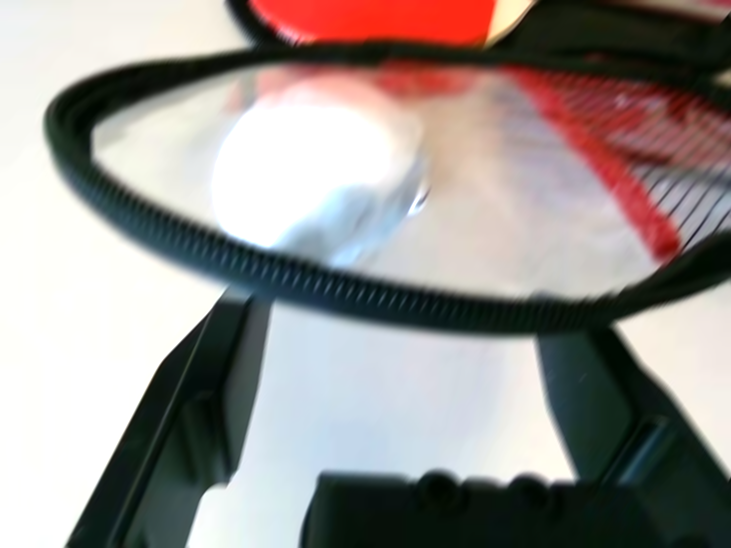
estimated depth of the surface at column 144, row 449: 0.07 m
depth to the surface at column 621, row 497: 0.06 m
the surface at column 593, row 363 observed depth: 0.09 m
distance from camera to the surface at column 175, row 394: 0.08 m
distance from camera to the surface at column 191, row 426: 0.08 m
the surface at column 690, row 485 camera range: 0.07 m
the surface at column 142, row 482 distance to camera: 0.06 m
